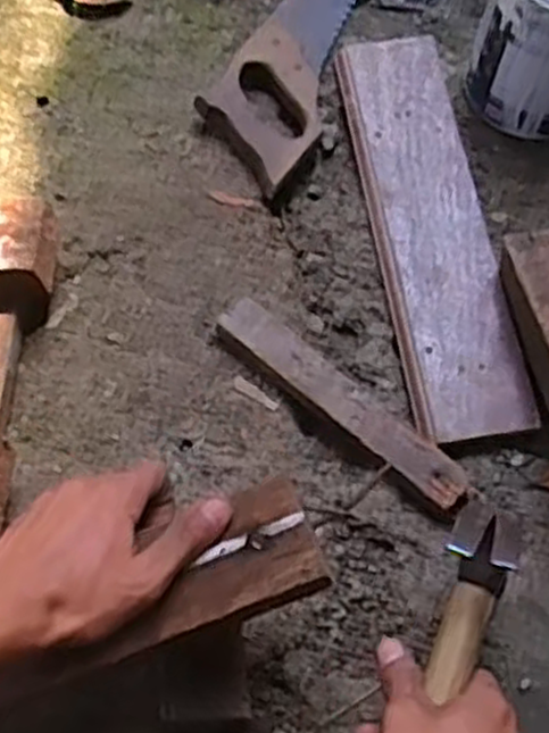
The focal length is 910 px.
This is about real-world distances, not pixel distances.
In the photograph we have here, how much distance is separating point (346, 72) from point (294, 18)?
0.065 meters

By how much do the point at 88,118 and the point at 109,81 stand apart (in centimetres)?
4.1

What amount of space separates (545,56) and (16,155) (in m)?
0.410

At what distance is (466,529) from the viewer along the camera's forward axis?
19.18 inches

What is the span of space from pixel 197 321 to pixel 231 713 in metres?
0.278

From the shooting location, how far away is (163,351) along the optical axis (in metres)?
0.663

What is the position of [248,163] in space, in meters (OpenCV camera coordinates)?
(-0.021, -0.160, 0.722)

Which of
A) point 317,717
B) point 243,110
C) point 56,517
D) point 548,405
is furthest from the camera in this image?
point 243,110

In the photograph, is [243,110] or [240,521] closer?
[240,521]

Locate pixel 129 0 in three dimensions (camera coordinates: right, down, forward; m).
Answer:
(-0.126, -0.317, 0.796)

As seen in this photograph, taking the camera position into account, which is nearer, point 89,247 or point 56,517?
point 56,517

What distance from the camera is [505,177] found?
0.731m

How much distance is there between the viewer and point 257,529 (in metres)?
0.480

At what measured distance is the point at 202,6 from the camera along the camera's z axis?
0.798m

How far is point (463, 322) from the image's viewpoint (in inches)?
26.20

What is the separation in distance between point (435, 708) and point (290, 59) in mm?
519

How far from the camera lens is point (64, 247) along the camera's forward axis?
27.30 inches

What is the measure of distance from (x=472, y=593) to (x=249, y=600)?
0.132 metres

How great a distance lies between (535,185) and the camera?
2.378 ft

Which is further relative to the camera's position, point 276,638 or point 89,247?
point 89,247

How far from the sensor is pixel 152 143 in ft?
2.403

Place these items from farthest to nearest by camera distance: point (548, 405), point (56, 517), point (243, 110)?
1. point (243, 110)
2. point (548, 405)
3. point (56, 517)

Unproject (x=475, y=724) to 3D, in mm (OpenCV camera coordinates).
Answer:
(101, 180, 453)
